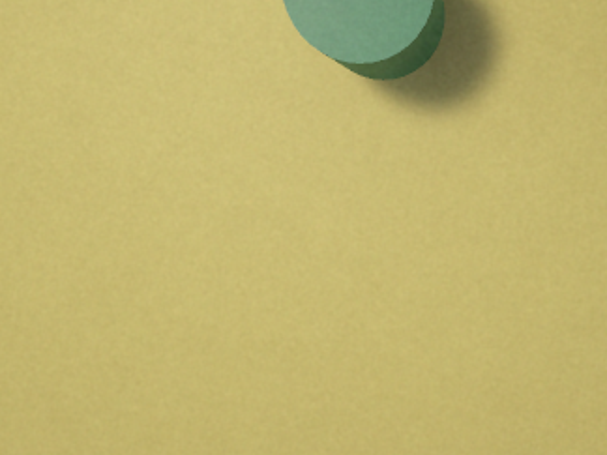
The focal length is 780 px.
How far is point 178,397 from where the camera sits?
31.2 centimetres

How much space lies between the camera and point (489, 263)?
0.28m

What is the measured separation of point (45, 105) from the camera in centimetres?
31.2

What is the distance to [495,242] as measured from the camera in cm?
27.8

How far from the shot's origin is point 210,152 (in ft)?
0.98

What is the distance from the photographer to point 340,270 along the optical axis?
0.961ft

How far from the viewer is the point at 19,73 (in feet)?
1.03
